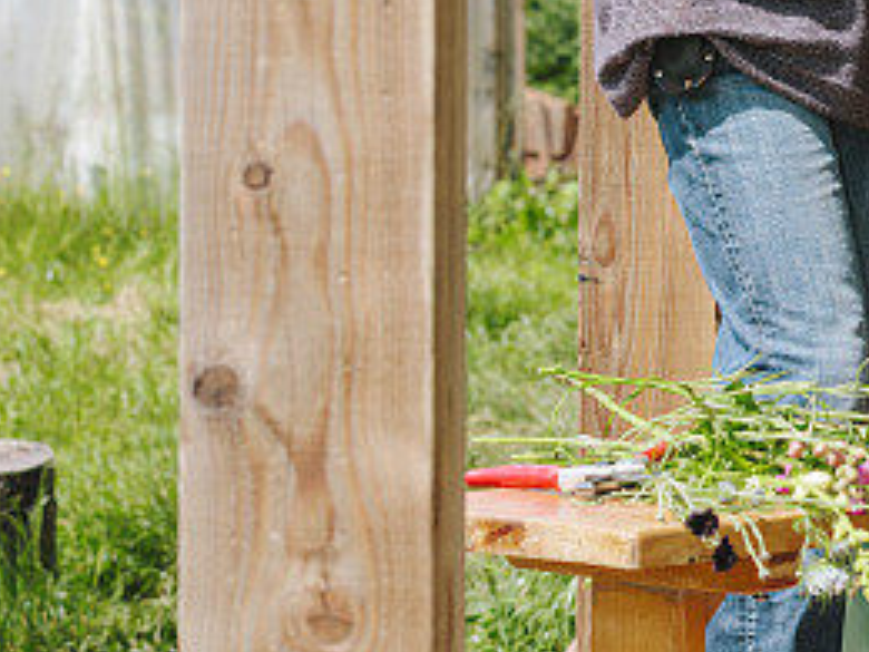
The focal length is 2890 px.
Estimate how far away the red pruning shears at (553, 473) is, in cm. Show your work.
Edge pixels: (464, 484), (663, 457)
True size across the line of sight ≈ 16.8 cm
Size in the image = √((663 − 464)² + (484 − 457)²) = 201 px
Depth = focal length × true size ÷ size in the image = 2890 × 16.8 ÷ 201 = 241.6 cm
